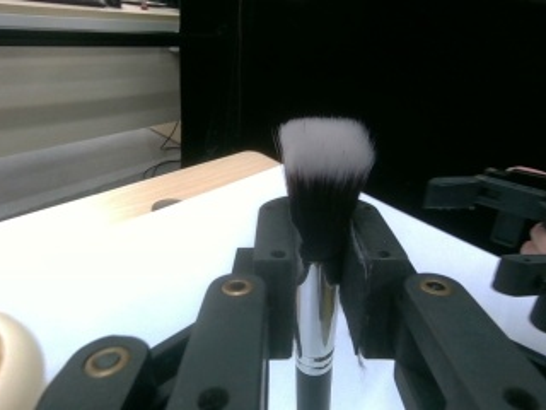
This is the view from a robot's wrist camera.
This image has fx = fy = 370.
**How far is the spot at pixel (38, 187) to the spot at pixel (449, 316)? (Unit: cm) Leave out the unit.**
184.9

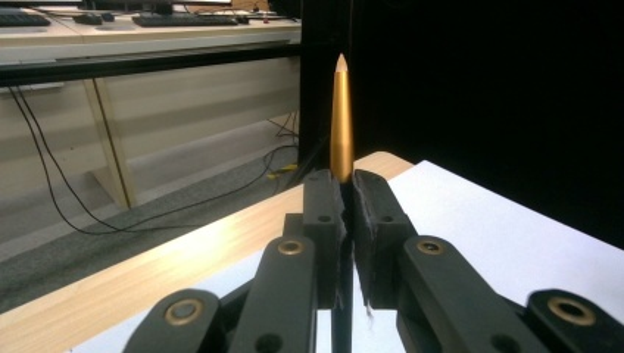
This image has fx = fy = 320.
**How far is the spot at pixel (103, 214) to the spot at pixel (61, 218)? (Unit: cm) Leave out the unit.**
15.1

